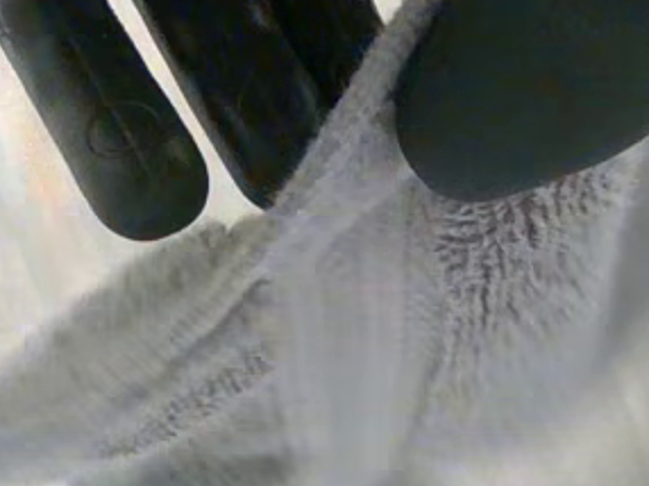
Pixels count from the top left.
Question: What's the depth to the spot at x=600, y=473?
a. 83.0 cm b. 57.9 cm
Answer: b

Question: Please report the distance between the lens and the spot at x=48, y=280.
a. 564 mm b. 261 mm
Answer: a

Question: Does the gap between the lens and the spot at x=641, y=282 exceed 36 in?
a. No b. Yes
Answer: a

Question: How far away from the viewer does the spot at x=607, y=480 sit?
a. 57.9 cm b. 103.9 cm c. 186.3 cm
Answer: a

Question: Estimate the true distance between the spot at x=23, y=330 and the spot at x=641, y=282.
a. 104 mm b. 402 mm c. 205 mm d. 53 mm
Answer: b

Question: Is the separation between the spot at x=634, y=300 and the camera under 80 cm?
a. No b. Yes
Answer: b

